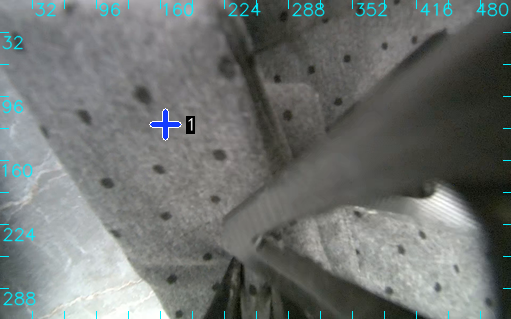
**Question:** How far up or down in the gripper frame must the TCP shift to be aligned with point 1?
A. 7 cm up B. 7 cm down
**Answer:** A

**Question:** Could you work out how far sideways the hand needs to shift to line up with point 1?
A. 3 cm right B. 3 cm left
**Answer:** B

